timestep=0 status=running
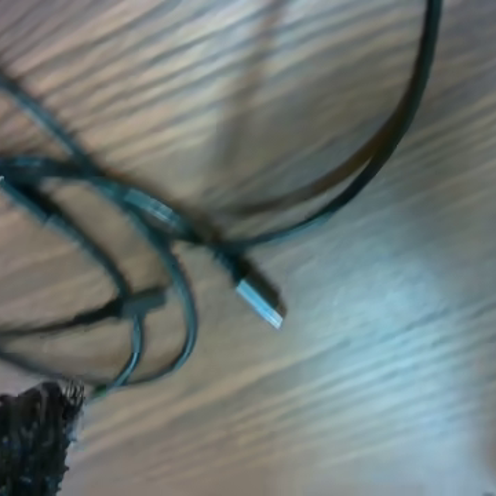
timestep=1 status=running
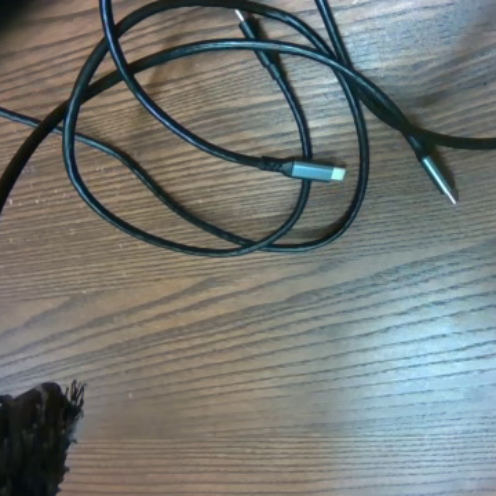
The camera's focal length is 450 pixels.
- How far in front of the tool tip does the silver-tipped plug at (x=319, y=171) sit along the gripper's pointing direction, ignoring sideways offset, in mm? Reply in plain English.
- 148 millimeters forward.
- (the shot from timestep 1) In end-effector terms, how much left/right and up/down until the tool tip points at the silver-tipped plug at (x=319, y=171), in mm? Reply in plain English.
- Adjust 8 millimeters to the right and 12 millimeters up.
